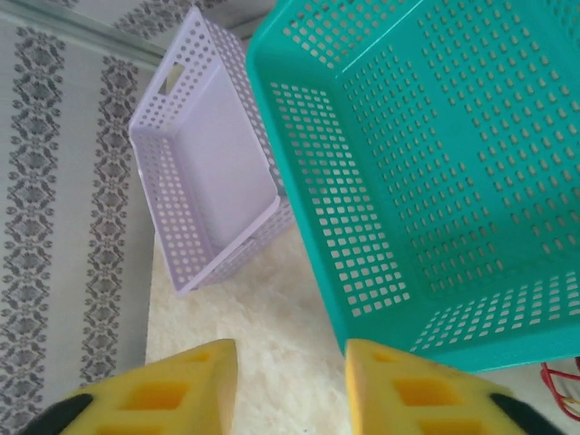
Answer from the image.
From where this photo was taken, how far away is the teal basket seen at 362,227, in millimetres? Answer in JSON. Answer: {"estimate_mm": 350}
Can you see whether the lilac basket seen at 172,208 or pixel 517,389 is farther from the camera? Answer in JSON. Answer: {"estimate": "lilac basket seen at 172,208"}
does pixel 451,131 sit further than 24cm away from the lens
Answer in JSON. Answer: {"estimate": true}
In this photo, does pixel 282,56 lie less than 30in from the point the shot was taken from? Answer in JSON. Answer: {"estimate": true}
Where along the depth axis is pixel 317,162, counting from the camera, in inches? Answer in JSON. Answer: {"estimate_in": 14.0}
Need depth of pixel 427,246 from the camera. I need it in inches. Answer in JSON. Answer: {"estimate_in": 13.5}
